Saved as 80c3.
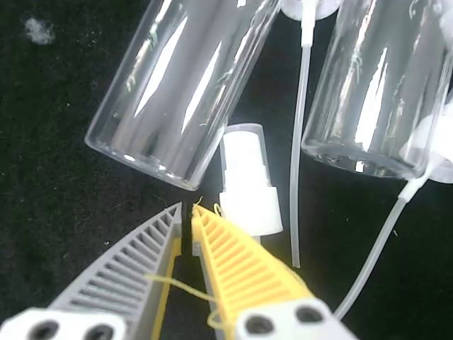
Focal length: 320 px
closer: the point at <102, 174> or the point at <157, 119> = point at <157, 119>
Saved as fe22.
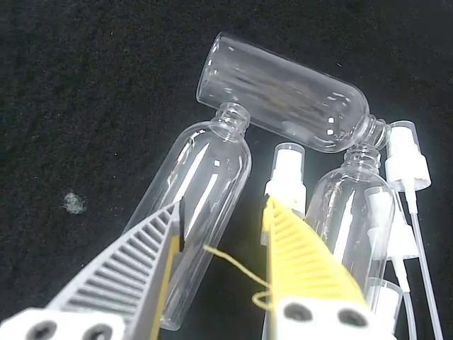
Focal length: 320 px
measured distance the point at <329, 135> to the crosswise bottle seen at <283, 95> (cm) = 3.3
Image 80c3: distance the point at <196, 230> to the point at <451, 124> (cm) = 10.5
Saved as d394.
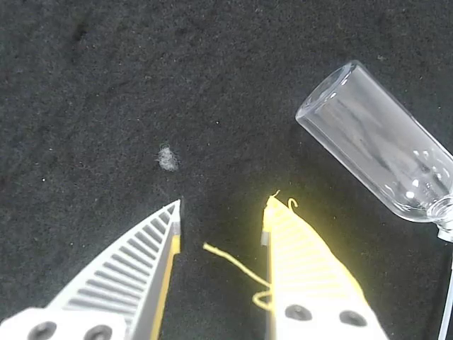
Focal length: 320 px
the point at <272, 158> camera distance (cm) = 18.1
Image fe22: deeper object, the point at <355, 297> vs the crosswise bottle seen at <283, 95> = crosswise bottle seen at <283, 95>
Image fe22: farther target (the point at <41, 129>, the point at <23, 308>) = point at <41, 129>
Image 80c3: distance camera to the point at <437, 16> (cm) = 10.7
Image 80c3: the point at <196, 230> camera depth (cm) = 11.5
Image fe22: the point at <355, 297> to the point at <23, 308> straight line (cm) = 14.9
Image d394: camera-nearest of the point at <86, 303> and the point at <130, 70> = point at <86, 303>
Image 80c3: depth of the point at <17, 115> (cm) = 13.5
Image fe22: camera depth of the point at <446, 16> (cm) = 27.2
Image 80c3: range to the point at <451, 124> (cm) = 12.2
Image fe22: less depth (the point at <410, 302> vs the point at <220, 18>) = point at <410, 302>
